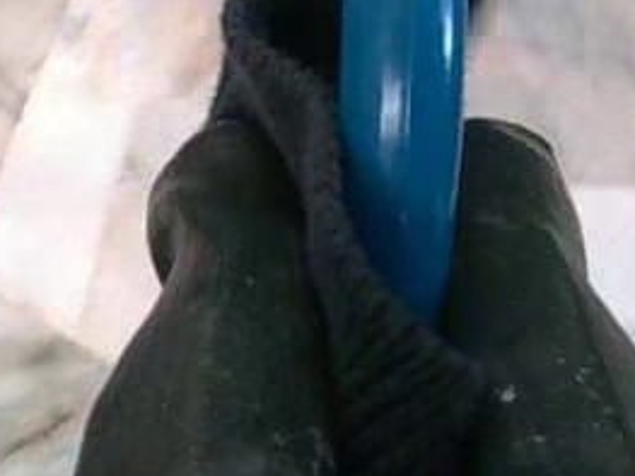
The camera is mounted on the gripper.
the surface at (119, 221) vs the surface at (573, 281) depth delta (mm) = 778
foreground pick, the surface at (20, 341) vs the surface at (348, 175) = surface at (348, 175)
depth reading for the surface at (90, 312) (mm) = 819
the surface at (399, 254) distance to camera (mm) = 70
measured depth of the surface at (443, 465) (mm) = 62
